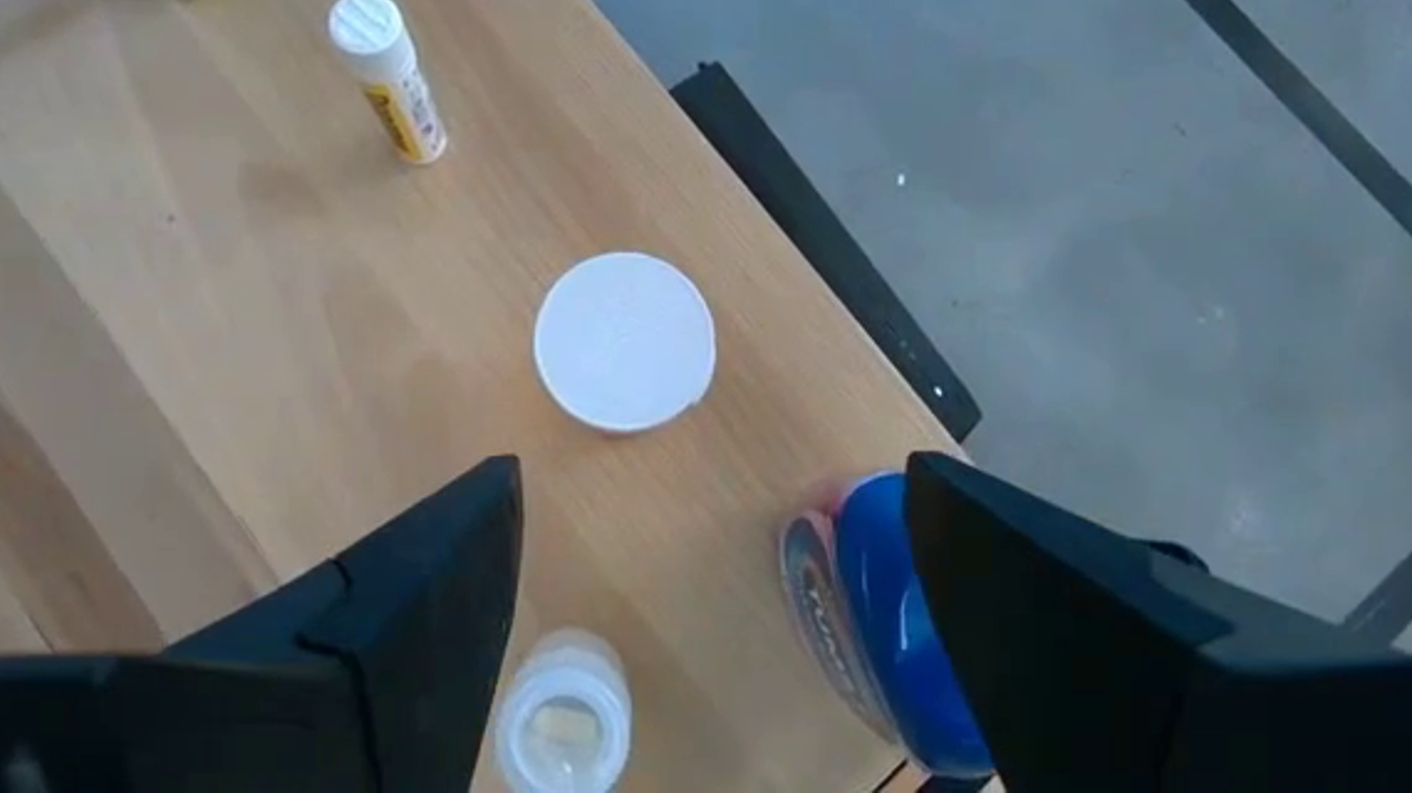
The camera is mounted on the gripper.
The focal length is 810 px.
[request] What does the white-capped bottle at (623, 345) measure across in metres?
[reply] 0.046 m
[request] Depth to the white-capped bottle at (623, 345), please. Measure in metres.
[reply] 0.201 m
[request] If I'm looking through this camera, how far away is the blue bottle at (888, 628) in metres?
[reply] 0.171 m
